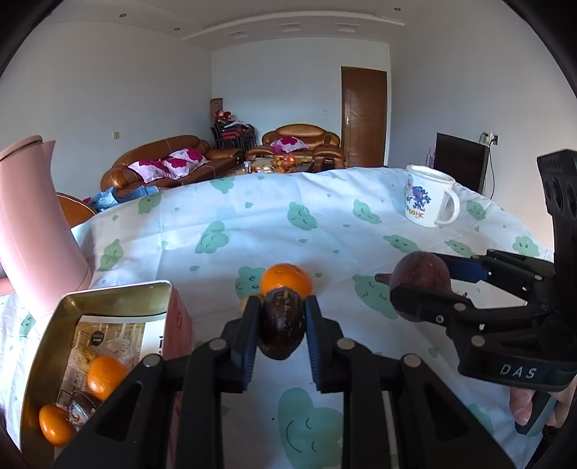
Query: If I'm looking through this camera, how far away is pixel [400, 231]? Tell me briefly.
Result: Pixel [400, 231] sits about 1.1 ft away.
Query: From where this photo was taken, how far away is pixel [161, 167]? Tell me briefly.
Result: Looks like 6.7 ft.
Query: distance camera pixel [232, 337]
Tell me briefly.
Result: Estimated at 0.3 ft.
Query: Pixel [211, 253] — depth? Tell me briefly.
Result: Its depth is about 0.9 ft.
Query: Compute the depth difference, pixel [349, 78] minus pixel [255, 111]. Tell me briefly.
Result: My estimate is -2.1 ft.
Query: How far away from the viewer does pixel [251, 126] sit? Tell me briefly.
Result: Roughly 12.4 ft.
